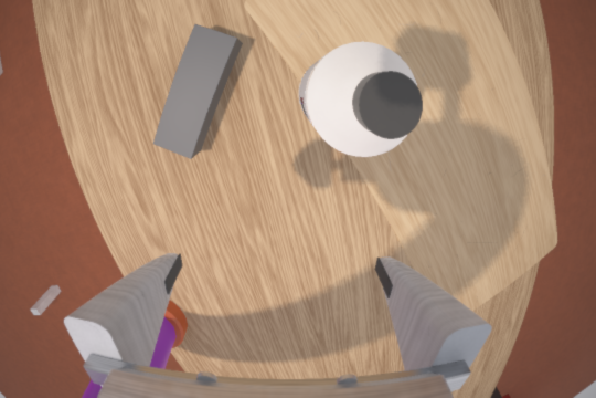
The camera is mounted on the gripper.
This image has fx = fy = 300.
to point at the bottle how must the gripper move in left right and up down
Measure in inches.
1.6 in right; 2.7 in up
move needed by the fingertips to reach the block, gripper frame
Measure in inches.
2.6 in left; 2.8 in up; 5.1 in forward
Should you shift left or right to be lined up with point [247, 23]?
left
Tell me the sideways distance I'd have to cover to line up with point [365, 317]. Measure in inches.
4.3 in right
